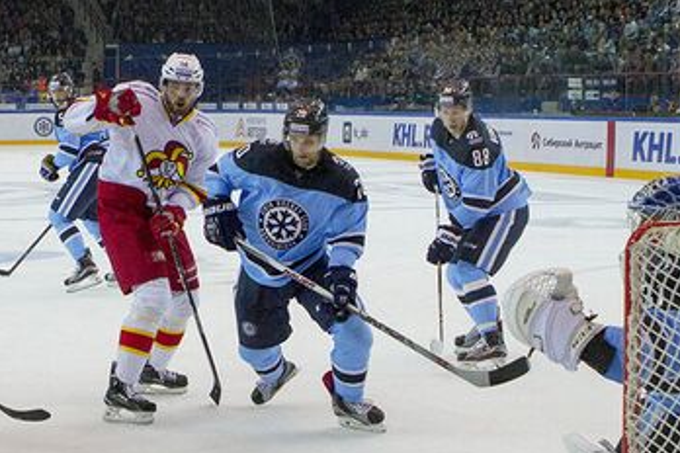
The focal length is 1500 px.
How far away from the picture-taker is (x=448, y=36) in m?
20.7

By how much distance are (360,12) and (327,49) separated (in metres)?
8.79

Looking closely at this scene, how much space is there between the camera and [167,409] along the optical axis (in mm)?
4920

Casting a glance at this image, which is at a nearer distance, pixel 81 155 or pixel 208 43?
pixel 81 155

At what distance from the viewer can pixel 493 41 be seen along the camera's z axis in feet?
61.2

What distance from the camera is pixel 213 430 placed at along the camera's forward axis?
4.62 meters

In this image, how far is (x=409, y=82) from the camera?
65.9ft

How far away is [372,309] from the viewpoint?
7057 millimetres

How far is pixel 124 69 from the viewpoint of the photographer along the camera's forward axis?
25675mm

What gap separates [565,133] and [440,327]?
10.5m

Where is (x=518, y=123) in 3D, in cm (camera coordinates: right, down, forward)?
(206, -118, 1732)

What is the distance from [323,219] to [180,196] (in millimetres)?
735

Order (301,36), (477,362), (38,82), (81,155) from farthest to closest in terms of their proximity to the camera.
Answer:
(301,36) > (38,82) > (81,155) > (477,362)

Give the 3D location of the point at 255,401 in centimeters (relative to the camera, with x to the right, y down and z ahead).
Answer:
(-28, 57, 494)

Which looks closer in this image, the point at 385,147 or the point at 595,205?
the point at 595,205

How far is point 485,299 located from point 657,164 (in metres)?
10.1

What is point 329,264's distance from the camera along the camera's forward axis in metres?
4.63

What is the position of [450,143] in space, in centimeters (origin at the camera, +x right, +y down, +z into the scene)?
(42, -32, 577)

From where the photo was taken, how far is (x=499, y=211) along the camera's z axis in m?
5.75

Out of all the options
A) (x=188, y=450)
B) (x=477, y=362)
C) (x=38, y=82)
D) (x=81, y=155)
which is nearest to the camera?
(x=188, y=450)

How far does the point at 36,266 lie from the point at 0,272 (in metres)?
0.53

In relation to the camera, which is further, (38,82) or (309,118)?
(38,82)

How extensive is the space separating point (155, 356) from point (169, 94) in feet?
2.98
